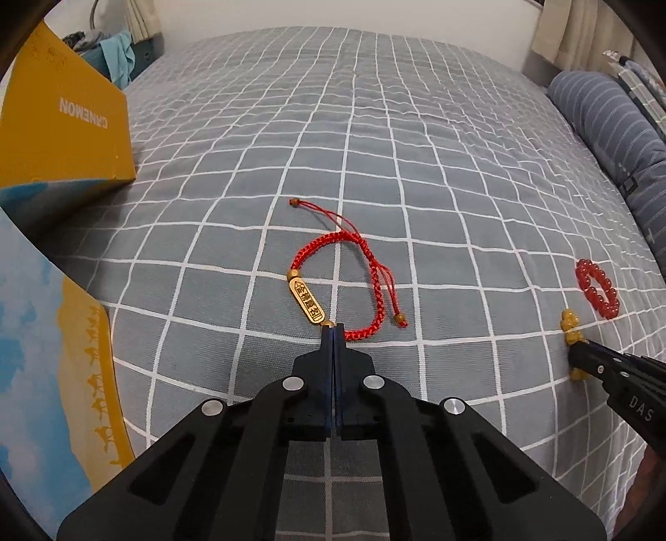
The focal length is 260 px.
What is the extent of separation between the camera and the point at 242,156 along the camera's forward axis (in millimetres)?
228

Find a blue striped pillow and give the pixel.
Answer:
(612, 125)

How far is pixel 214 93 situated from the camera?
0.361 meters

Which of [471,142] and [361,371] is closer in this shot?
[361,371]

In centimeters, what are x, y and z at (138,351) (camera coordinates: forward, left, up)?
(12.0, 11.9, -4.8)

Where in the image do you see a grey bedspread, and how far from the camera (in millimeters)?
(416, 175), 221 millimeters

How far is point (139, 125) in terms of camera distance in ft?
1.027

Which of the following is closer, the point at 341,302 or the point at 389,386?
the point at 389,386

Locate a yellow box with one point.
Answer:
(63, 125)

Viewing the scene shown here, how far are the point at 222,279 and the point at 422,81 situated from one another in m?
0.566

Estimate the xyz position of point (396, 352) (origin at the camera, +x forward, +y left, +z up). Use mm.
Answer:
(132, -36, -43)

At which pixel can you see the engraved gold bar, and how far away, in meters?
[307,302], 0.145 meters

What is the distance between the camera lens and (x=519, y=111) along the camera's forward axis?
1.360 feet

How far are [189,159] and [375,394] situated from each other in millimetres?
287

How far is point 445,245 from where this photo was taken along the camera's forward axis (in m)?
0.174

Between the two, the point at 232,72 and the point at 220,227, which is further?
the point at 232,72

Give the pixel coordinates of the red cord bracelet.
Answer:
(354,266)

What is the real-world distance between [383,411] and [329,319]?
79mm

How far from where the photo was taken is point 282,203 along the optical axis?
0.189 m

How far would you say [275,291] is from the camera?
0.488 ft

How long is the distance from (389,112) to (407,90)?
14.3 centimetres

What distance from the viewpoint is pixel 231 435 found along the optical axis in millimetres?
61
